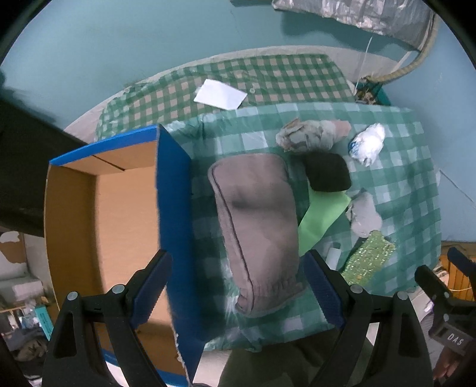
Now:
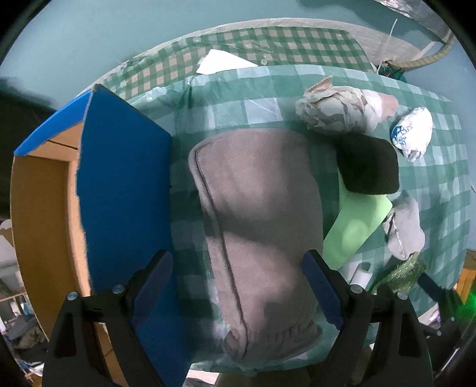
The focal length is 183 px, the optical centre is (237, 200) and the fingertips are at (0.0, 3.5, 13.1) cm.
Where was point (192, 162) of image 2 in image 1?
[211, 176]
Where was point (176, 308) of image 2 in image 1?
[195, 286]
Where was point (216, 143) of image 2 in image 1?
[224, 164]
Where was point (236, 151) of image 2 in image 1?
[237, 169]
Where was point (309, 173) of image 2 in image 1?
[285, 180]
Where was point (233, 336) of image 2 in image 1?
[242, 296]
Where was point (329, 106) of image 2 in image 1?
[296, 137]
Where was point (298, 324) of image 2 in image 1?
[287, 278]
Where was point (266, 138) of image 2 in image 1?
[256, 160]
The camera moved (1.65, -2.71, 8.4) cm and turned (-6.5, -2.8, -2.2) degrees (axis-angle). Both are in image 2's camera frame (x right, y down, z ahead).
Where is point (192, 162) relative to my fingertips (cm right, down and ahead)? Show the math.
In image 1: (211, 176)
Lens distortion: small
With the camera's turn undone = (211, 176) rotated by (6.5, 2.8, 2.2) degrees = (221, 154)
Parallax in x = 221 − 192 = 29 px
Pixels from centre = 221 − 237 = -16 px
Depth = (focal length × move right − pixels from centre × move ahead) / parallax = (183 × 1.65 − (-16) × 8.4) / 29 = (301.95 − (-134.4)) / 29 = 436.35 / 29 = 15.0 cm
Right of the camera ≈ -3.8 cm
Down from the camera ≈ -3.3 cm
From the fingertips = (right, down, depth) − fingertips = (-3.8, -3.3, 15.0) − (0.0, 3.5, 13.1) = (-3.8, -6.8, 1.9) cm
If I closed now, would that point be between the fingertips? no
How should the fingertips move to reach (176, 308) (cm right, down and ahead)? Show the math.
In image 1: (195, 286)
Lens distortion: too large to triangulate
Estimated depth ≈ 17.0 cm
Right of the camera ≈ -6.8 cm
Down from the camera ≈ 12.1 cm
From the fingertips = (right, down, depth) − fingertips = (-6.8, 12.1, 17.0) − (0.0, 3.5, 13.1) = (-6.8, 8.6, 3.9) cm
If I closed now, would that point be between the fingertips? no
